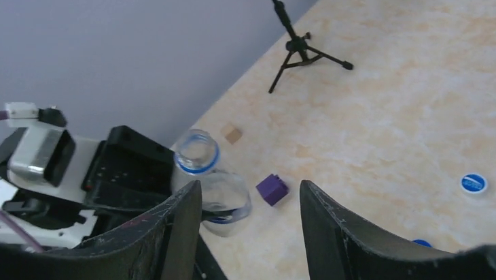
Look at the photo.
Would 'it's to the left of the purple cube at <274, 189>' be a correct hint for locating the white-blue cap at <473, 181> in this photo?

no

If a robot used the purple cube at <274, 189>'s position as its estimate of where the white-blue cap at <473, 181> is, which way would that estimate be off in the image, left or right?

left

